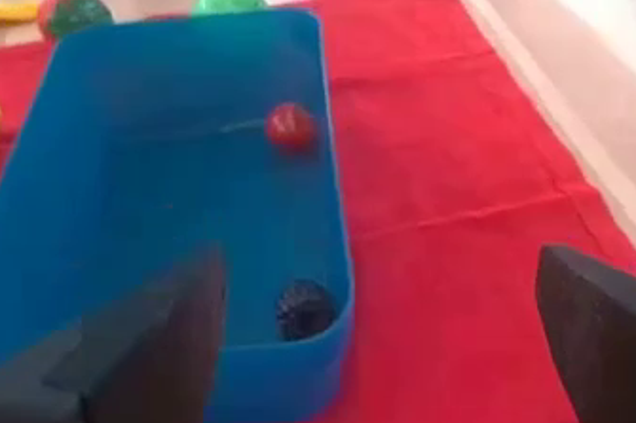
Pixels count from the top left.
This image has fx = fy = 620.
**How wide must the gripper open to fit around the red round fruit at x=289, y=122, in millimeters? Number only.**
24

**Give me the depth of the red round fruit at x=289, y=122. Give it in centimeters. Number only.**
31.2

